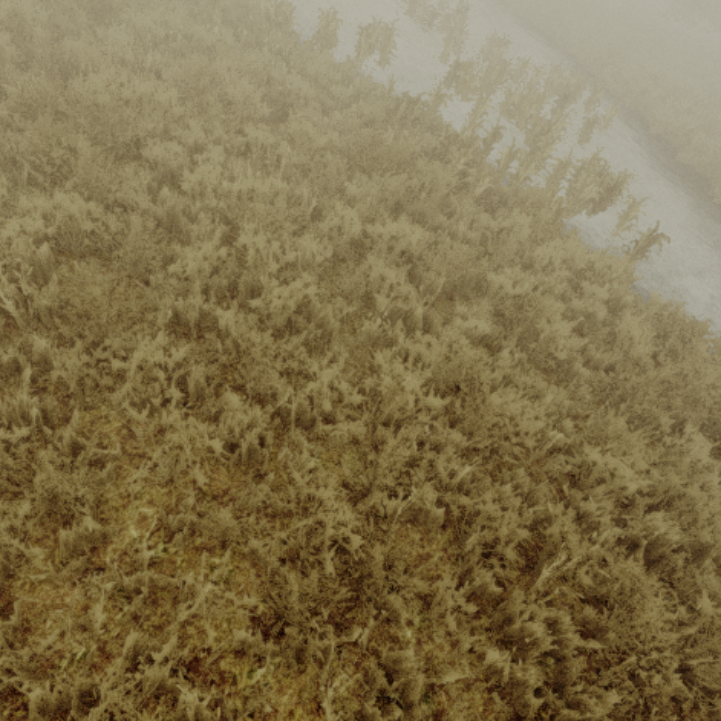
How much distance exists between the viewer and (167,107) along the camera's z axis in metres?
5.67

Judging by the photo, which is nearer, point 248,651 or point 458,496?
point 248,651

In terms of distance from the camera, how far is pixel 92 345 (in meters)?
3.69

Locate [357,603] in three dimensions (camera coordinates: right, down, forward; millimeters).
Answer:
(-18, 1598, 3213)

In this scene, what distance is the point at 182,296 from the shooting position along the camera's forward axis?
4.32m

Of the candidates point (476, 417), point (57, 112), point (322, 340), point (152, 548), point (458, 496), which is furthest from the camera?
point (57, 112)

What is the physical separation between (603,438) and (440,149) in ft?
16.0

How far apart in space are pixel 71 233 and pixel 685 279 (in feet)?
29.4

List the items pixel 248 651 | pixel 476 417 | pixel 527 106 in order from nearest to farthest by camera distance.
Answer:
pixel 248 651, pixel 476 417, pixel 527 106

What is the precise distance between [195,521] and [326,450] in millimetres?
1140

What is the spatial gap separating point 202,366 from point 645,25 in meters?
30.9

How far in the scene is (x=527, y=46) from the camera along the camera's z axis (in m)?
16.3

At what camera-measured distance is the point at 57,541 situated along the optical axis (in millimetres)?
2962

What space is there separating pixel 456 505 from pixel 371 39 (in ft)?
30.9

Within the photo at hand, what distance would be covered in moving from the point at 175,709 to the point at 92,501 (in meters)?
1.26

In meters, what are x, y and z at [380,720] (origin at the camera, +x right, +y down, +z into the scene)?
(0.11, 1.95, 2.65)

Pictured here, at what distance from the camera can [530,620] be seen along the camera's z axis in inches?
129

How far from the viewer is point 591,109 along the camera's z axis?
41.5 ft

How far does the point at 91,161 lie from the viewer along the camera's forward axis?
441 cm

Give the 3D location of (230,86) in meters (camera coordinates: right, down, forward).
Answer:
(-1.60, -3.39, 6.10)

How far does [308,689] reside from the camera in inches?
108

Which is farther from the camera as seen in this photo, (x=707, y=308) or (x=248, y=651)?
(x=707, y=308)

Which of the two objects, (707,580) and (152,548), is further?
(707,580)
